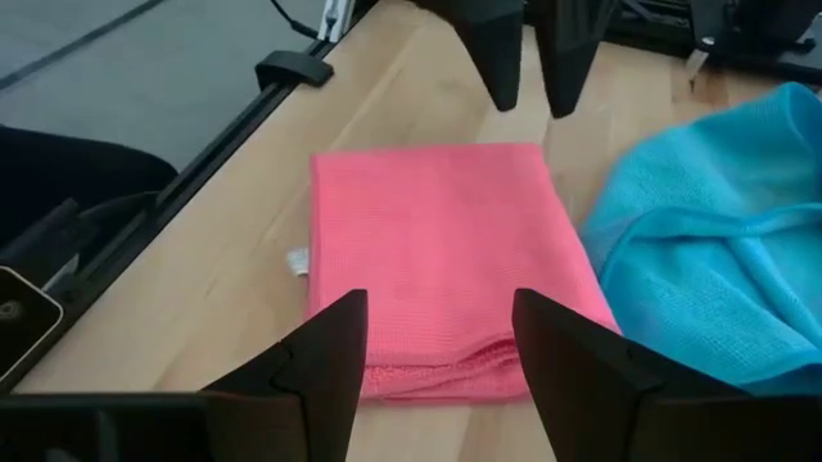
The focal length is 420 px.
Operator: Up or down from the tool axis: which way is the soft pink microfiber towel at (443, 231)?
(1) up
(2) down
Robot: (2) down
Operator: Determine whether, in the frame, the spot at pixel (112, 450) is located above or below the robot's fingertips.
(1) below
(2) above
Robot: (1) below
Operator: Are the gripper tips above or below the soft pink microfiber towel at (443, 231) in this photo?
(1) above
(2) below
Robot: (2) below
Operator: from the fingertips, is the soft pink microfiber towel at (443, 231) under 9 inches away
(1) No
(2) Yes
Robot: (2) Yes
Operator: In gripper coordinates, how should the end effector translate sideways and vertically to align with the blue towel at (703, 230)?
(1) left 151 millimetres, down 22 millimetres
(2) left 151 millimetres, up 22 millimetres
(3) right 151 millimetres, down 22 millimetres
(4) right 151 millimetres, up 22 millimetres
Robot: (3) right 151 millimetres, down 22 millimetres
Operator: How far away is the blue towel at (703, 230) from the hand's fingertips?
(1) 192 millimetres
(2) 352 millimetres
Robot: (1) 192 millimetres
